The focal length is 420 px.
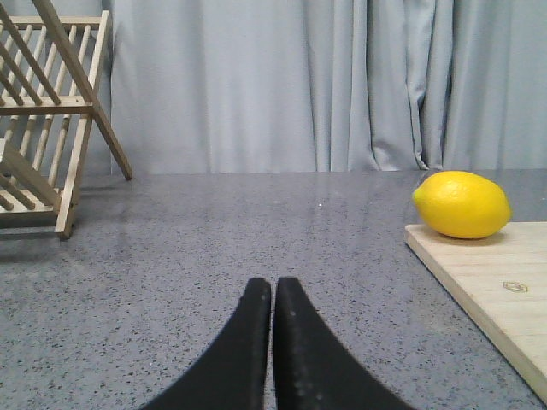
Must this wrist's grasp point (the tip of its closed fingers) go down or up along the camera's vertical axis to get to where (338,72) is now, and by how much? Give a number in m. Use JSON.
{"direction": "up", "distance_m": 0.232}

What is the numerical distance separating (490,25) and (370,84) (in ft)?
0.747

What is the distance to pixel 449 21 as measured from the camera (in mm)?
700

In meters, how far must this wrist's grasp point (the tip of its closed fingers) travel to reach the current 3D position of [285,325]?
0.027

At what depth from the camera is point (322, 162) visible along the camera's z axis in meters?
0.783

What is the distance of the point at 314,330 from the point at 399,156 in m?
0.730

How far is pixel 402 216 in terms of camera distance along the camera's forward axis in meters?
0.537

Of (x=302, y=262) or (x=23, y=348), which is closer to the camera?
(x=23, y=348)

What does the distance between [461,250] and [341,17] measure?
0.462 m

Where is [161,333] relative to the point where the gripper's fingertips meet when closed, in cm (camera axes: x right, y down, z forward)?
(-7.9, 7.1, 18.6)

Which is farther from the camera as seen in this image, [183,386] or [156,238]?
[156,238]

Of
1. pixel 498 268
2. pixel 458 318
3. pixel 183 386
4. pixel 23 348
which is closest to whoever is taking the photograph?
pixel 183 386

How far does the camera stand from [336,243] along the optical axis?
17.91 inches

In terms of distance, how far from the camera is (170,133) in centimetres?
75.4

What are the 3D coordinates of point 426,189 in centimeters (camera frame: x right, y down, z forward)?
(14.7, 0.1, 40.8)

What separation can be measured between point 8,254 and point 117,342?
0.733 feet

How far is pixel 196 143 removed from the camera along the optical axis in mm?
764

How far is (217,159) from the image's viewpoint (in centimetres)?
78.0

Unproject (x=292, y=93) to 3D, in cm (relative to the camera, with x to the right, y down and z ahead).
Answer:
(3.3, -16.6, 73.7)

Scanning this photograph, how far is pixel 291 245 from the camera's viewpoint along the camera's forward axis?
1.481 ft

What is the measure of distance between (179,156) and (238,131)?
118 mm

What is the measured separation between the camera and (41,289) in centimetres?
36.5

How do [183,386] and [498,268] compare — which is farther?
[498,268]

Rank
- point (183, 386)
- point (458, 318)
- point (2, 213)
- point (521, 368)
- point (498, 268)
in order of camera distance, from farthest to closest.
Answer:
point (2, 213), point (498, 268), point (458, 318), point (521, 368), point (183, 386)

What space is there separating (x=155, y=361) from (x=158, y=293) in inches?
3.51

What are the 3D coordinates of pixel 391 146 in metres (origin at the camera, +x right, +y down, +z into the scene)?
(0.215, -0.076, 0.770)

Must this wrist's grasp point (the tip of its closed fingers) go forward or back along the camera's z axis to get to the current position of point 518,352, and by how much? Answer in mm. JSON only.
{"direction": "forward", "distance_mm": 140}
